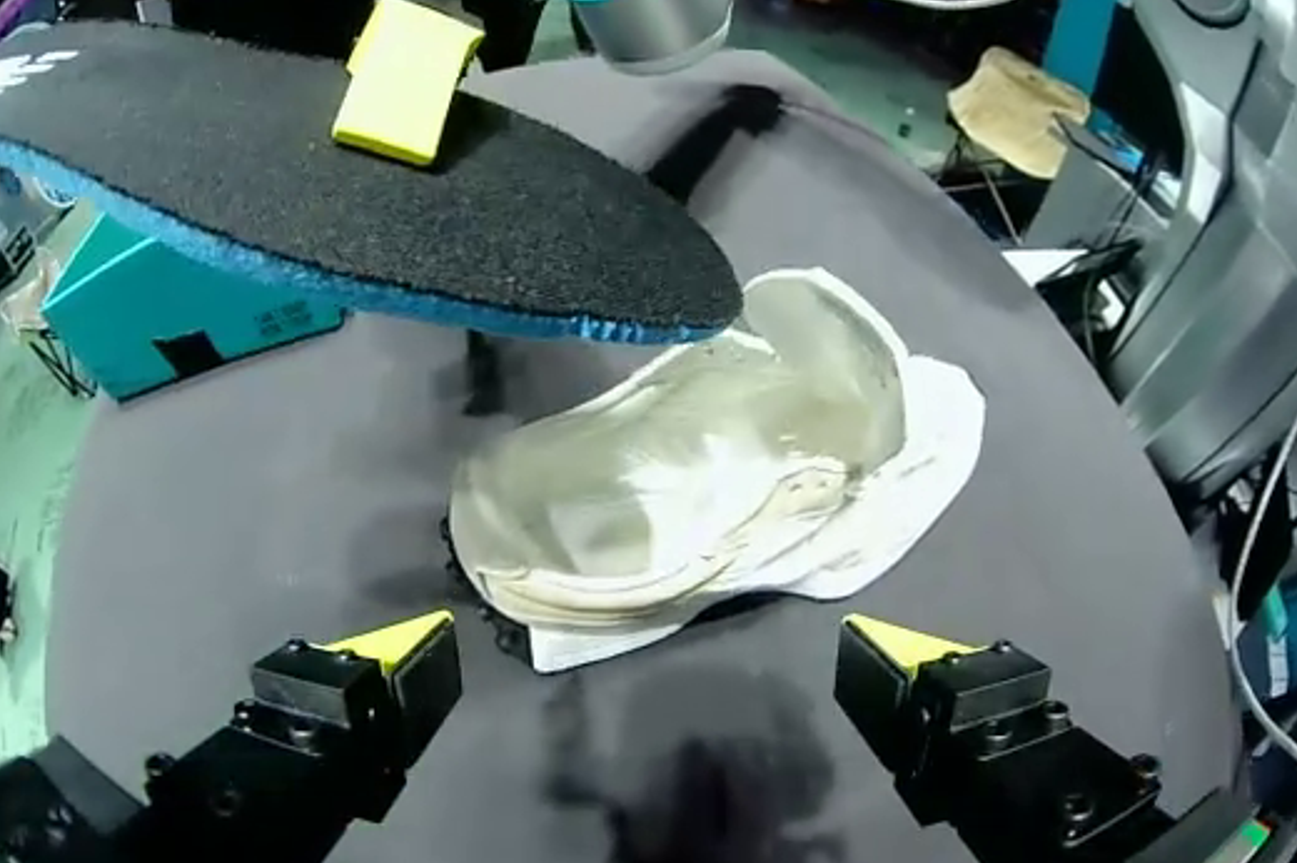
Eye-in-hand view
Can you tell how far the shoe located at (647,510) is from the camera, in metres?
The shoe located at (647,510) lies at roughly 0.21 m from the camera.
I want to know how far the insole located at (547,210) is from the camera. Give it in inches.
The depth of the insole located at (547,210) is 4 in.
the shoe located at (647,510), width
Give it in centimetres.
The physical width of the shoe located at (647,510) comes out to 11 cm.
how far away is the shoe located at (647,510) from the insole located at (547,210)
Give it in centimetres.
The 3D distance between the insole located at (547,210) and the shoe located at (647,510) comes to 13 cm.
